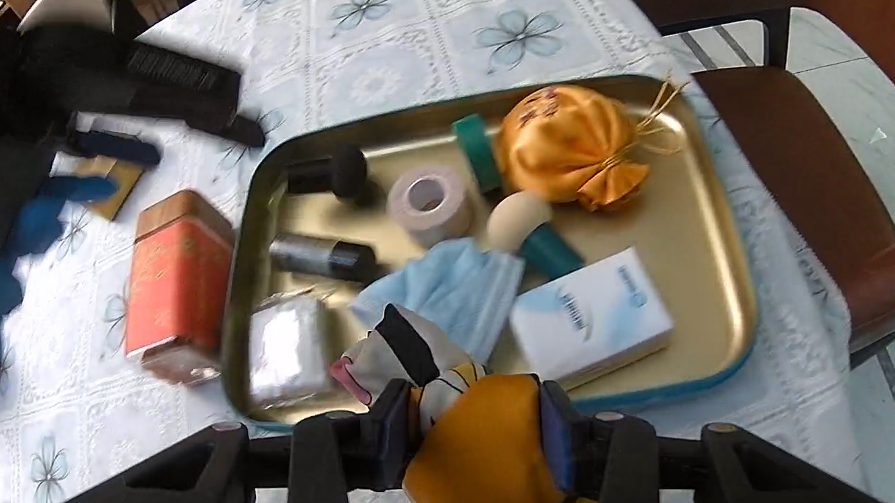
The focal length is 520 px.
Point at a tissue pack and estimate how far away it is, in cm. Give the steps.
Position in the image: (603, 316)
Edges: (522, 352), (657, 292)
Apparent size = sqrt((657 - 522)**2 + (352 - 292)**2) = 148 px
Real size ~ 7.6 cm
Depth = focal length * real size / apparent size = 520 * 7.6 / 148 = 26.7 cm
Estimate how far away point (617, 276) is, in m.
0.27
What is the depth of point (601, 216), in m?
0.32
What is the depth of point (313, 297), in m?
0.31
